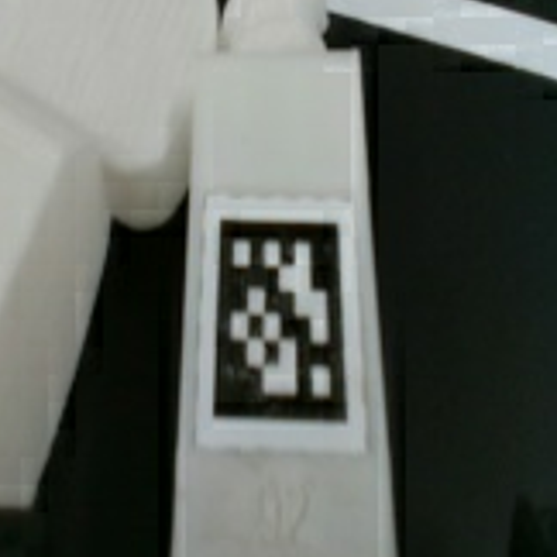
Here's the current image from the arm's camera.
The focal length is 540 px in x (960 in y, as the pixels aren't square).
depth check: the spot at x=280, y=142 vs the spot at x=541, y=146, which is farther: spot at x=541, y=146
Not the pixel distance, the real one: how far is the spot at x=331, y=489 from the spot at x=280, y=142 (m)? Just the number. 0.037
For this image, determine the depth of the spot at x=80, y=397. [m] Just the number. 0.113
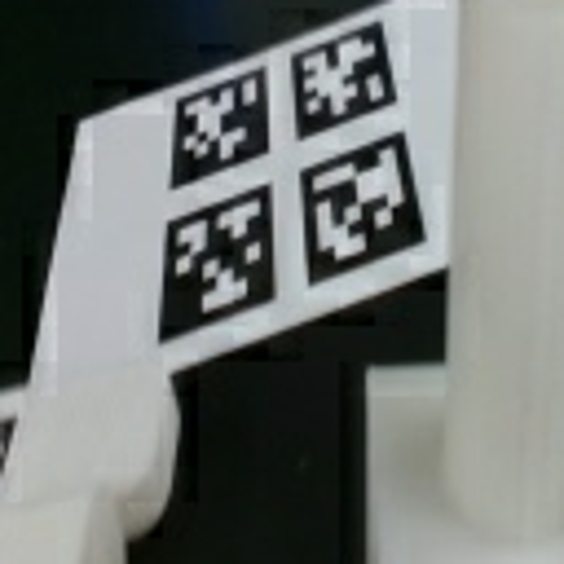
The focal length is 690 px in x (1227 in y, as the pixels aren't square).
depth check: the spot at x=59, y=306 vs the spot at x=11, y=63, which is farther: spot at x=11, y=63
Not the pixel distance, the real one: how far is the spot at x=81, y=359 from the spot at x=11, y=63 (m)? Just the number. 0.195
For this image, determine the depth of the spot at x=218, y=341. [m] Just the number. 0.272
